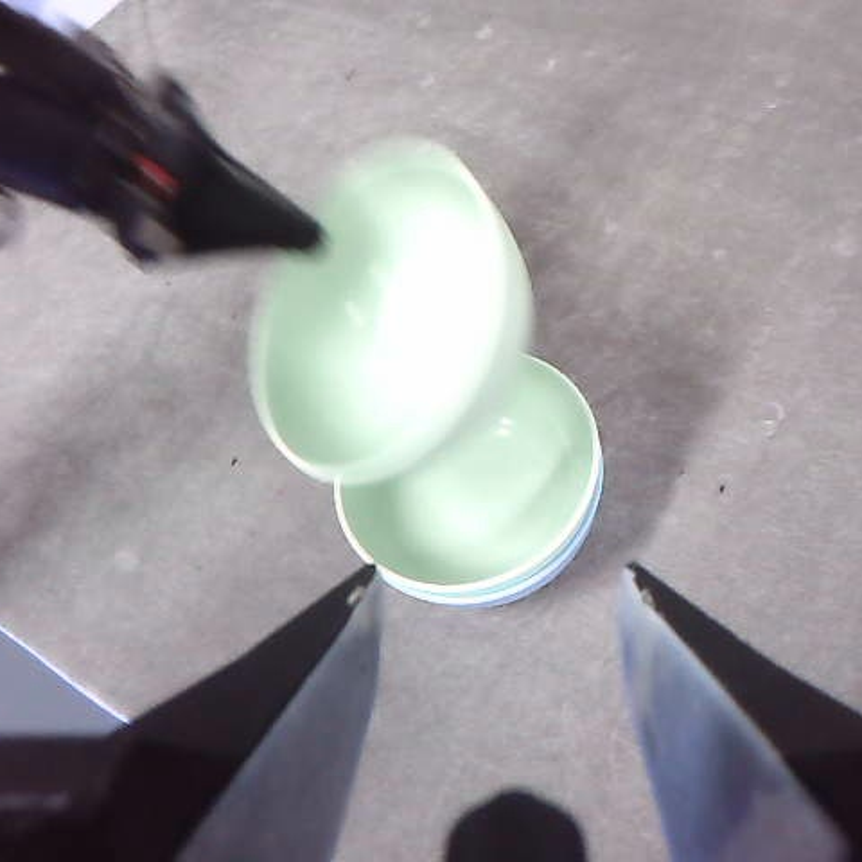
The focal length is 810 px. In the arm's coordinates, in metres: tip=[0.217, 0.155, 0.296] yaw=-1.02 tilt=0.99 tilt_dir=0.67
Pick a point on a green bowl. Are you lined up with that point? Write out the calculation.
Green bowl: at (390, 333)
Going straight down, the gripper lands at: (601, 844)
Gap right in the image ≈ -0.081 m
Gap up in the image ≈ 0.200 m
Image right, in the arm's axes = (cos(yaw), sin(yaw)) = (cos(-1.02), sin(-1.02)) = (0.523, -0.852)
Image up, in the arm's axes = (-sin(yaw), cos(yaw)) = (0.852, 0.523)
Move = gap right × image right + gap up × image up = -0.081 × (0.523, -0.852) + 0.200 × (0.852, 0.523) = (0.128, 0.174) m
Target = tip + move = (0.217, 0.155) + (0.128, 0.174) = (0.345, 0.329) m
Length of the move = √(0.128² + 0.174²) = 0.216 m
Lined up (within 0.02 m)? 0.216 ≥ 0.02, so no
